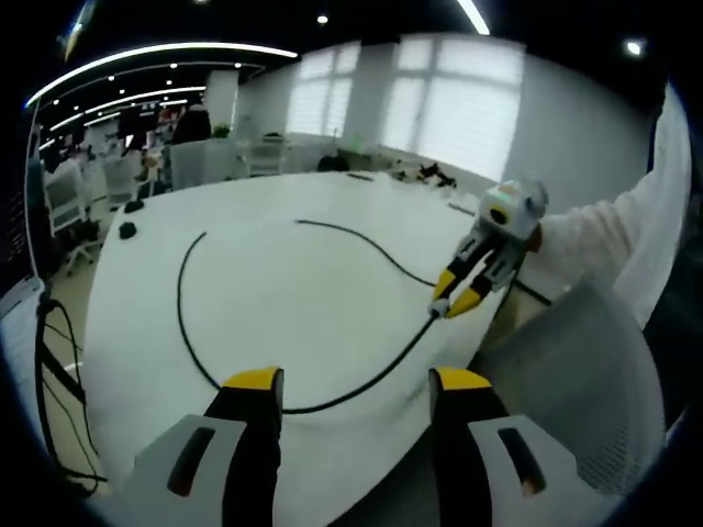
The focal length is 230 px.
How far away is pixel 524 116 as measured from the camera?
58.81 inches

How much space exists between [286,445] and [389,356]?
19.1cm

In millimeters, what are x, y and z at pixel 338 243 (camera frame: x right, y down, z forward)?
(-40, -56, 595)

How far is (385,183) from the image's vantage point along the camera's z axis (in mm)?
1414

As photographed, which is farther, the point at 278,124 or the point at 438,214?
the point at 278,124

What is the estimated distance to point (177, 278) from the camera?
0.362 metres

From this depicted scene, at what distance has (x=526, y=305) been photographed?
1.938 m

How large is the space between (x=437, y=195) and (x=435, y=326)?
1.248 metres

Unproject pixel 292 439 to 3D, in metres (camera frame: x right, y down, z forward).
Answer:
(-0.067, 0.188, 0.192)

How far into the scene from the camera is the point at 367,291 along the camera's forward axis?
0.444 meters

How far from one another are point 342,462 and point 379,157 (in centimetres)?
266.6

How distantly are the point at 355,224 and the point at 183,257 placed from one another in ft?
1.641

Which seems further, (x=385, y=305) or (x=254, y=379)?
(x=385, y=305)

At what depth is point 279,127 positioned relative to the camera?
151.05 inches

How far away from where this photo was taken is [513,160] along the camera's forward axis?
177.4 centimetres

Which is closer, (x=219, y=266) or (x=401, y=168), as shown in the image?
(x=219, y=266)

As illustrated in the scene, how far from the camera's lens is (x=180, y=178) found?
0.979 meters
